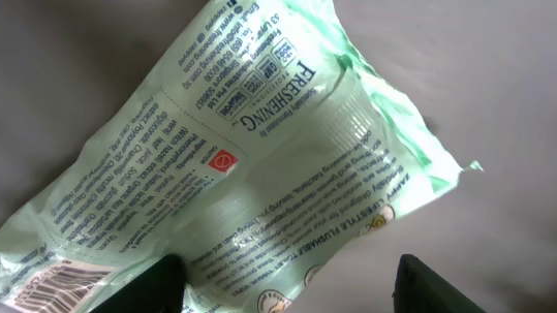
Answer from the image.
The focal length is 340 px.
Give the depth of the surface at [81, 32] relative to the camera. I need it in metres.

0.090 metres

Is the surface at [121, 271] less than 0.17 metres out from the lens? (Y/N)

Y

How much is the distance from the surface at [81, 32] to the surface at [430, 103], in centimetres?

10.2 centimetres

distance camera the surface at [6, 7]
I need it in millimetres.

85 millimetres

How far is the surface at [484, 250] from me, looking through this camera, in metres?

0.133 metres

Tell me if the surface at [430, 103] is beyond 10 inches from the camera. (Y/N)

N

